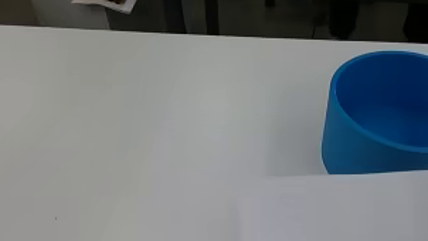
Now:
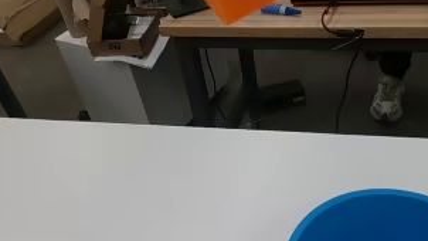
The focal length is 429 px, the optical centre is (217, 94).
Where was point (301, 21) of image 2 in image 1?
out of view
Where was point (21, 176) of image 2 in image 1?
[71, 69]
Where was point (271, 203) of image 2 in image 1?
[290, 83]
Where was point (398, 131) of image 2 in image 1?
hidden
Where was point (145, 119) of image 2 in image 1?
hidden
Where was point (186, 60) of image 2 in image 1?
[169, 2]
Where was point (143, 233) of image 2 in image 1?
[193, 103]
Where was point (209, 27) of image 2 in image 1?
out of view
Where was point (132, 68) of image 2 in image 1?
[108, 13]
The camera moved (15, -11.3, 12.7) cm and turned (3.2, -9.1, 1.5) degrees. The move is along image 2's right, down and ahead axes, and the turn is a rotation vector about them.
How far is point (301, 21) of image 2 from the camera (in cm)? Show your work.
Match in image 1: out of view, so can't triangulate
Depth ≈ 106.3 cm
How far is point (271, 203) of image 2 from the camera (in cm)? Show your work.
Match in image 1: (290, 83)
Lens distortion: small
Without the rotation = (290, 83) rotated by (-3.2, 9.1, -1.5) degrees = (363, 104)
Disparity in y = 104 - 203 = -99 px
Pixels from centre = 104 - 94 = 10 px
Depth = (focal length × move down - pixels from centre × move ahead) / disparity = (429 × (-11.3) - 10 × 12.7) / (-99) = (-4847.7 - 127) / (-99) = -4974.7 / (-99) = 50.2 cm
